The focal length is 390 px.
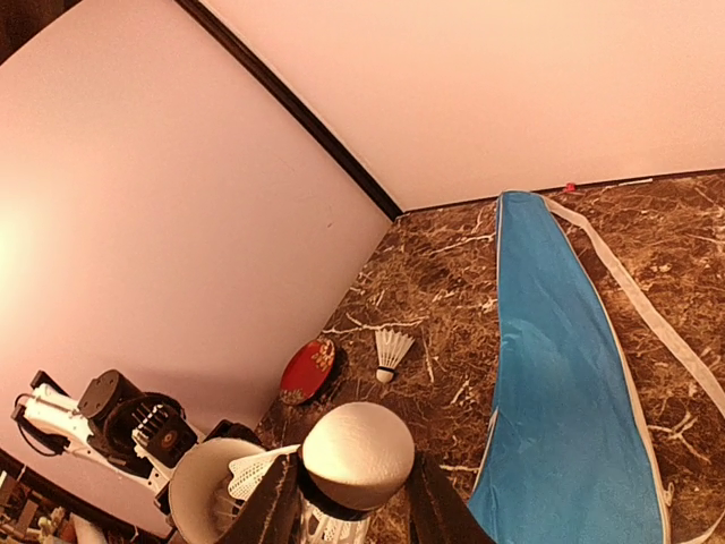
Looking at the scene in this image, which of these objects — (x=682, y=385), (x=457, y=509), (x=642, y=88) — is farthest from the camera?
(x=642, y=88)

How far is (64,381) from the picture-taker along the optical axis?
58.4cm

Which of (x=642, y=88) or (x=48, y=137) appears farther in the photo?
(x=48, y=137)

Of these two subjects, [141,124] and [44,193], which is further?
[141,124]

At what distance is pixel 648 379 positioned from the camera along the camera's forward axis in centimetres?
31.1

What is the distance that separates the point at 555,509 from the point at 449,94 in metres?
0.63

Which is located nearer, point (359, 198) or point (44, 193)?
point (44, 193)

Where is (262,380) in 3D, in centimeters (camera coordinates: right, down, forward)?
(-19.8, 23.6, 82.0)

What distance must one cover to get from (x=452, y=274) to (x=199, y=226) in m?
0.51

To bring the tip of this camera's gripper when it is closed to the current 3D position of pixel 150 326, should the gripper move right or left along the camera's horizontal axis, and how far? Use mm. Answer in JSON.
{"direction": "left", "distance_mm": 398}

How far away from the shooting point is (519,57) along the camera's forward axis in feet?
1.58

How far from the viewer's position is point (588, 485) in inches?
10.99

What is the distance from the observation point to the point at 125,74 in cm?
64.9

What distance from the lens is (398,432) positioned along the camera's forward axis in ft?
0.28

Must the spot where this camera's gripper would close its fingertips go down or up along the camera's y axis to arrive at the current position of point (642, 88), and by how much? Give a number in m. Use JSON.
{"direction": "up", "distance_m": 0.305}

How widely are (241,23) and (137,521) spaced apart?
1.14 metres

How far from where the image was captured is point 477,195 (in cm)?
78.8

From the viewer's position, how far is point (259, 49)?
0.77 m

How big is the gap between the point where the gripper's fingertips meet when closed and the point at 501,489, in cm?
33.8

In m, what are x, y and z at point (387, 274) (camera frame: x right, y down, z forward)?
(0.076, 0.004, 0.818)

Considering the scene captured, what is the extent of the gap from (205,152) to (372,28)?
421mm

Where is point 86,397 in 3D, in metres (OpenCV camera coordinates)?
(-0.254, 0.119, 0.299)

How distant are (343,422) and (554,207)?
60.8cm

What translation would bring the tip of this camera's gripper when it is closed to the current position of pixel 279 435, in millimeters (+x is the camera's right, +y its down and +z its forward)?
(-141, 262, 603)

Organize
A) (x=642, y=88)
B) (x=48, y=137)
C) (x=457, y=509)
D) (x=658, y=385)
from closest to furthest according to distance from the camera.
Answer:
(x=457, y=509) < (x=658, y=385) < (x=642, y=88) < (x=48, y=137)

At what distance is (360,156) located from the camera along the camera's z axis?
91.8 centimetres

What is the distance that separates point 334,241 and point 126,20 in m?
0.73
